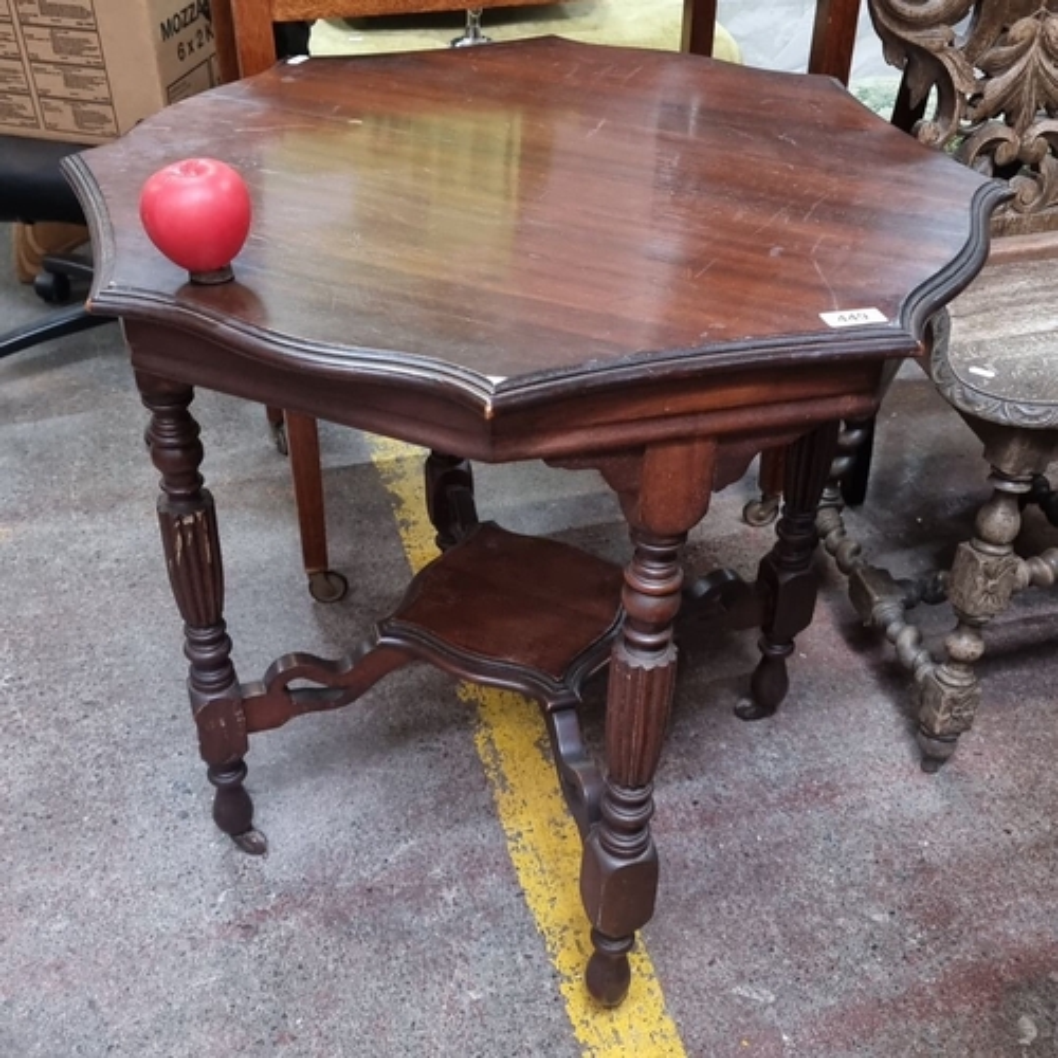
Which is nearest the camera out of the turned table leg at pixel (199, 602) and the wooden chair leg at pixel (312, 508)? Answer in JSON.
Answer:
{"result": "turned table leg"}
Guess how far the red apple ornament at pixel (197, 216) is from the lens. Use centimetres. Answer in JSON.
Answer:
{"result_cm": 155.9}
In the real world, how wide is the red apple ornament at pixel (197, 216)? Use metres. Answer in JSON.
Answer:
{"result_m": 0.087}
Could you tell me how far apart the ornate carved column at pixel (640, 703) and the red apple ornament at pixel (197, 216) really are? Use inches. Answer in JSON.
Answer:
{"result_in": 22.2}
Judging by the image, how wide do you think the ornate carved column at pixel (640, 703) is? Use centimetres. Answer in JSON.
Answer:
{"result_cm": 5.2}
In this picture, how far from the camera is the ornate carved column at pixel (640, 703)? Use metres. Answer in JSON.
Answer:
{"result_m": 1.704}
